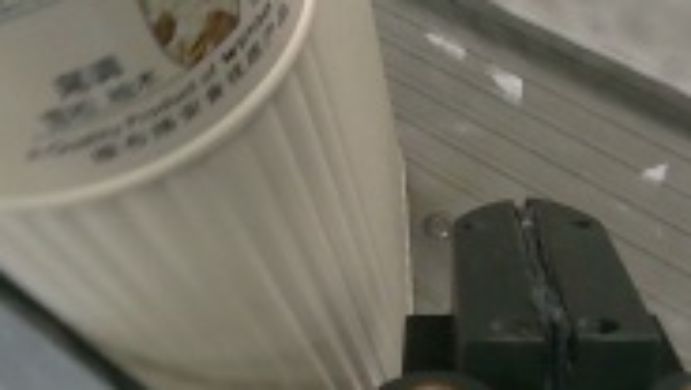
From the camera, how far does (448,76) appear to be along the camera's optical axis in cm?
23.5

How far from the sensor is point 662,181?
0.669ft

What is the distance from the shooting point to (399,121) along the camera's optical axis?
22.9 centimetres

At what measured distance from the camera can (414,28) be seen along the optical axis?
0.246 metres

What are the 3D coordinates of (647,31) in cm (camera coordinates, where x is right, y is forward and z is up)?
(8.1, 21.2, 4.4)

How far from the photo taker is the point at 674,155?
0.679 feet

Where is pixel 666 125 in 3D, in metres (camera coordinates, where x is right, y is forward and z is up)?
(0.087, 0.212, 0.019)

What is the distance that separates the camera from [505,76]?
231 millimetres

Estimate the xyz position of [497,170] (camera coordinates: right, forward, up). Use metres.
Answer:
(0.041, 0.215, 0.006)

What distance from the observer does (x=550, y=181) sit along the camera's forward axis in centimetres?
21.1

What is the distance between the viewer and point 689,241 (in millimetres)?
194

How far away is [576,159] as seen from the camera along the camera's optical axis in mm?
212
